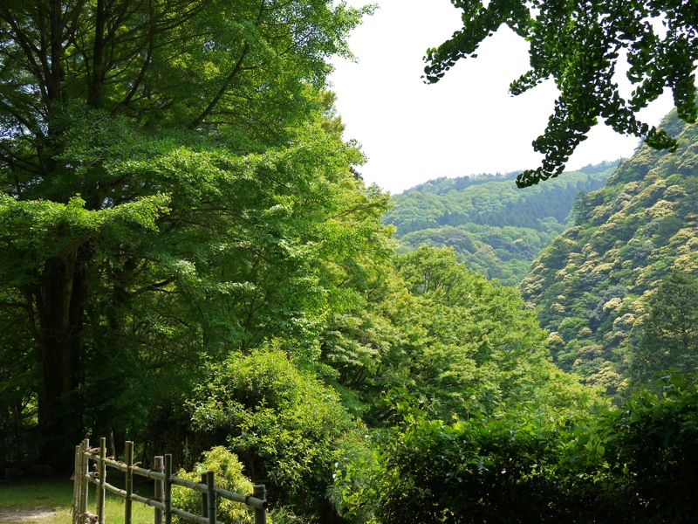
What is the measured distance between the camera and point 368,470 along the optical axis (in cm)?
552

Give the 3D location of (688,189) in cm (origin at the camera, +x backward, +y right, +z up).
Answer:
(-6359, 3695, 783)

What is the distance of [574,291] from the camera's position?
6259 cm

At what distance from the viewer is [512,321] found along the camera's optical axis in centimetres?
3075

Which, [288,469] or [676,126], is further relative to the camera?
[676,126]

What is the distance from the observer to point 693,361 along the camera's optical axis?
38.8m

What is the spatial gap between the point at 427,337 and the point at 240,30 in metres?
11.7

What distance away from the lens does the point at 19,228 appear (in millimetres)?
9648

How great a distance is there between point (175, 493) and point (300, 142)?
8.29 meters

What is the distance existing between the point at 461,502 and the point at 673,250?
6068 centimetres

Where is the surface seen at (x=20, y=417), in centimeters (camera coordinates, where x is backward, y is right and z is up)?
(-2277, -1279, -603)

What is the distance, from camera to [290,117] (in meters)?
13.8

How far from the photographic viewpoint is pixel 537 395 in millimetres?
24359

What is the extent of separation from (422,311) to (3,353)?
45.1 feet

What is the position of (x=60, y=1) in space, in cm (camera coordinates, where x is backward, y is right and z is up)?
(-1288, -635, 573)

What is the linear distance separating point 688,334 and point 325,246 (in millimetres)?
36493

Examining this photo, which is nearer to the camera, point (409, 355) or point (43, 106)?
point (43, 106)

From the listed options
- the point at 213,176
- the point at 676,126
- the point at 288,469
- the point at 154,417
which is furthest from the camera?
the point at 676,126

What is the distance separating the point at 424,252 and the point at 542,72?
1006 inches

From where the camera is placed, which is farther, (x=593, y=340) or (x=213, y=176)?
(x=593, y=340)

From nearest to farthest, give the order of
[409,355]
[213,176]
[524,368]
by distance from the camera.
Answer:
[213,176] → [409,355] → [524,368]

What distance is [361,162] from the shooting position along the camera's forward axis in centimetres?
1631

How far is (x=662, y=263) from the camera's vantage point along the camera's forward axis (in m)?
55.6
